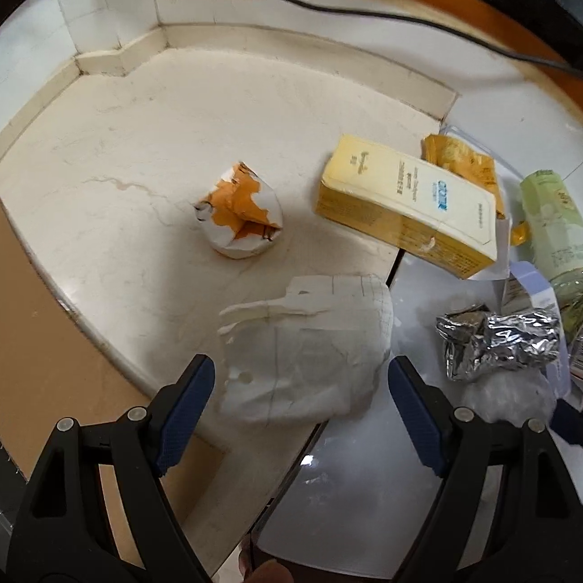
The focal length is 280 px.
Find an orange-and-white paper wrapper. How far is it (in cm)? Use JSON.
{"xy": [238, 217], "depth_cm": 14.5}
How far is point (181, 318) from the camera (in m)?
0.15
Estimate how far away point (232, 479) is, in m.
0.12
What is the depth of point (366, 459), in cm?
13.3
